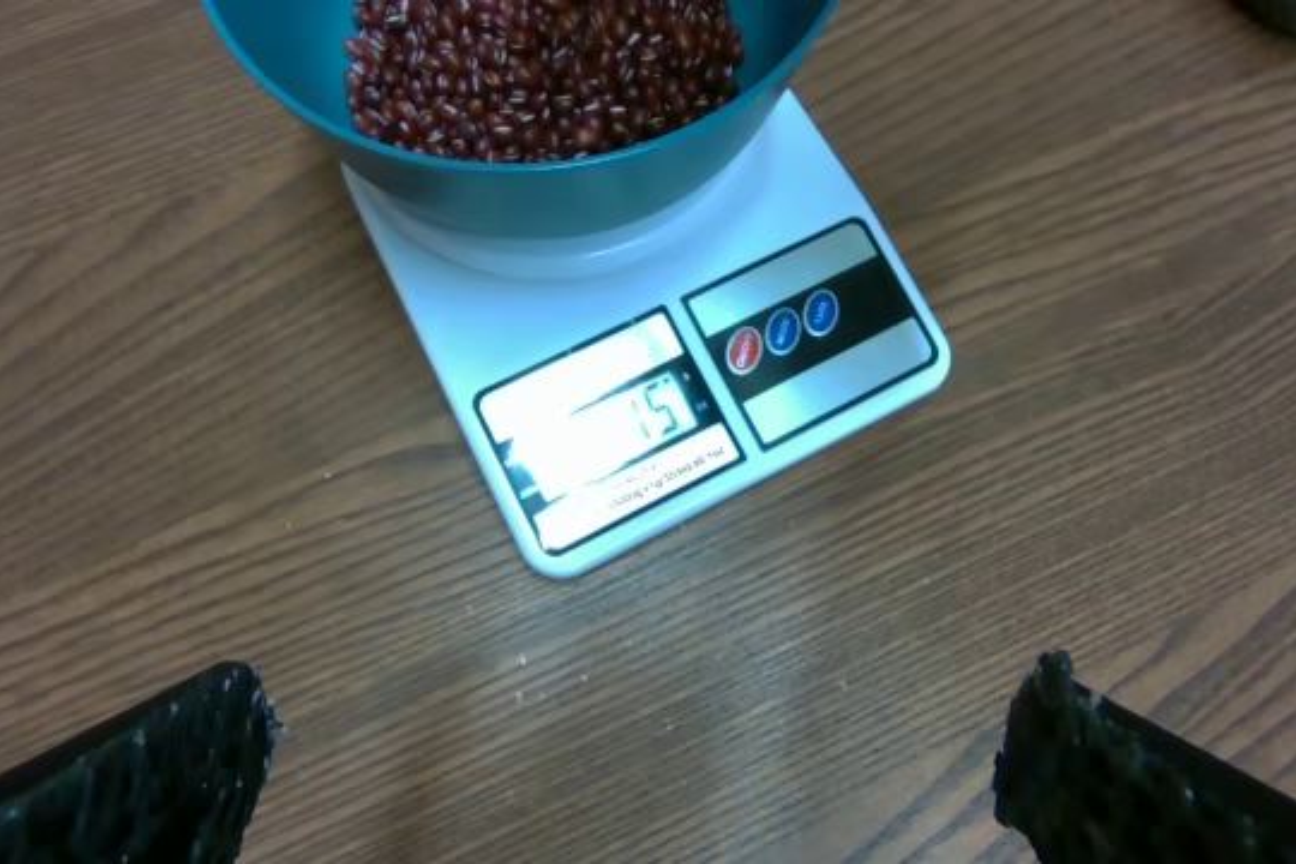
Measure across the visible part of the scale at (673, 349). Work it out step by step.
Physical span ≈ 15.1 cm
Opposite edges: (441, 382), (849, 178)
Span in pixels = √((849 - 441)² + (382 - 178)²) = 456 px
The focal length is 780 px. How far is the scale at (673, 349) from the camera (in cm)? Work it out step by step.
Distance = focal length · physical span / span in pixels = 780 · 15.1 / 456 = 25.8 cm
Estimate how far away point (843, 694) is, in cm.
23.7
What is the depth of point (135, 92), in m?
0.298
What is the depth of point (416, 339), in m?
0.269
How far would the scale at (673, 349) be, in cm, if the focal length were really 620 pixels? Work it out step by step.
Distance = focal length · physical span / span in pixels = 620 · 15.1 / 456 = 20.5 cm
